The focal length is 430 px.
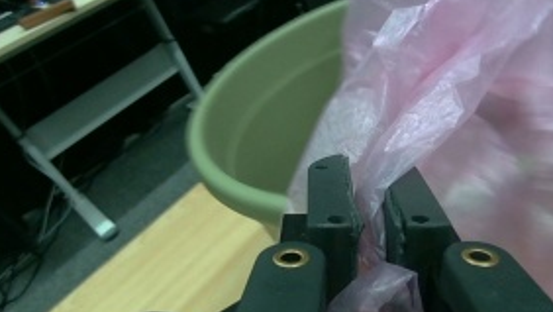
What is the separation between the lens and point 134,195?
6.214ft

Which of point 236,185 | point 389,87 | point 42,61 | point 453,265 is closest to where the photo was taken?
point 453,265

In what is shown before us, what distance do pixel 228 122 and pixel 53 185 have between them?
1950 millimetres

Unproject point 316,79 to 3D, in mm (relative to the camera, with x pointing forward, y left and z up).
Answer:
(309, -30, 55)

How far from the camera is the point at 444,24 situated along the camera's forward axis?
0.391ft

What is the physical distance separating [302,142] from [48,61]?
182.5cm

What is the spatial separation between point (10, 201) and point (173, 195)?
0.71 m

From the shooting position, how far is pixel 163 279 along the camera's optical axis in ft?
1.45

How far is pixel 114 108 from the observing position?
1986 mm

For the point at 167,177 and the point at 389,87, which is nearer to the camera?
the point at 389,87

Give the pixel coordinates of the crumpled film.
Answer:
(377, 236)

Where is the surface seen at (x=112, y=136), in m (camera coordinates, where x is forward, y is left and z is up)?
(2.236, 0.811, 0.093)

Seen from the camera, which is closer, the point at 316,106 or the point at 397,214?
the point at 397,214

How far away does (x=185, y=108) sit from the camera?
2415mm

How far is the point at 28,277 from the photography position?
169.7cm

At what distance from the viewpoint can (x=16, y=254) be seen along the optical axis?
1.65 metres

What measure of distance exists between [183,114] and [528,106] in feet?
7.60

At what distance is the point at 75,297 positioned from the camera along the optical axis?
1.531 feet
